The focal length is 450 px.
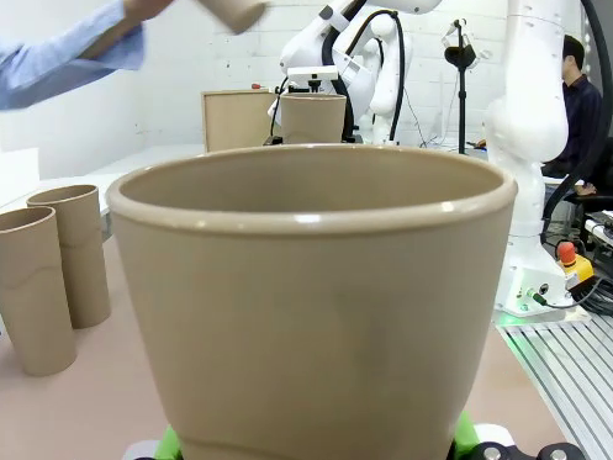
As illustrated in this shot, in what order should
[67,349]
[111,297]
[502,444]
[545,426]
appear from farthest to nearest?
1. [111,297]
2. [67,349]
3. [545,426]
4. [502,444]

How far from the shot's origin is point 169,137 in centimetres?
354.4

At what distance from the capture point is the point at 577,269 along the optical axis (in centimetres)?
84.3

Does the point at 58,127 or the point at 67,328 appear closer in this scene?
the point at 67,328

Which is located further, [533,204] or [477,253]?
[533,204]

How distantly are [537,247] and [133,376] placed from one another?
0.739 meters

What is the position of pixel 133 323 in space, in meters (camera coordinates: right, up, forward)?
(-0.208, -0.112, 0.504)

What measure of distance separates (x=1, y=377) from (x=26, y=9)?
2064mm

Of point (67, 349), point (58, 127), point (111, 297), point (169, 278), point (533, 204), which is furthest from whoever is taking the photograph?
point (58, 127)

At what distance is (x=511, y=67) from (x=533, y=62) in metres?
0.043

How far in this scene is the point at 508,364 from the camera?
1.360 feet

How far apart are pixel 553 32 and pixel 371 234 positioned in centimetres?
78.1

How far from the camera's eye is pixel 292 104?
51.2 centimetres

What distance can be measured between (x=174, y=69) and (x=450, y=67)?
2.141 m

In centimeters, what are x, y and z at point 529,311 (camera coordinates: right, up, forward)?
(42.6, -14.7, 76.9)

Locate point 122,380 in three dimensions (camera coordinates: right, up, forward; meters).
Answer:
(-0.179, -0.146, 0.394)

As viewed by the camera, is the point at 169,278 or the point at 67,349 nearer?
the point at 169,278

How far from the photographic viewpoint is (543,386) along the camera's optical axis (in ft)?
1.899

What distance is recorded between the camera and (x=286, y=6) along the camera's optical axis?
3284 mm

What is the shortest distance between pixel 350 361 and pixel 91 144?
2862 mm

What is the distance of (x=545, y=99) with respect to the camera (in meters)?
0.657

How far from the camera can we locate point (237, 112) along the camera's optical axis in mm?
2225

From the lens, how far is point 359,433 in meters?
0.069
